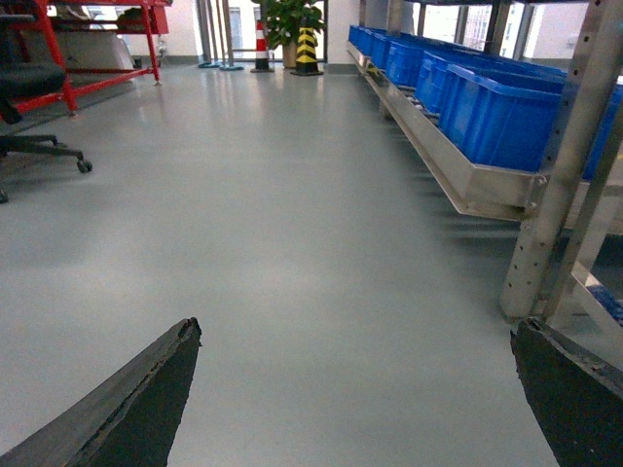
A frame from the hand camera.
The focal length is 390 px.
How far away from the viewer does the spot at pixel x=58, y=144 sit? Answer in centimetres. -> Approximately 196.4 centimetres.
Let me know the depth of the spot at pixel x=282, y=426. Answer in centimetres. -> Looks like 68.5 centimetres.
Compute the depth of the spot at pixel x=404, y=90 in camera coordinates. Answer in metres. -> About 1.499 metres.
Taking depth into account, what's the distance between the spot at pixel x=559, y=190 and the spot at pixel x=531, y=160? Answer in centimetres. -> It's about 11.4 centimetres.
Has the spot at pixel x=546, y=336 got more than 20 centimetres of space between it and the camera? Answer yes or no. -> no
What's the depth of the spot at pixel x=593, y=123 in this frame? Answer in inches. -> It's roughly 26.2 inches from the lens.
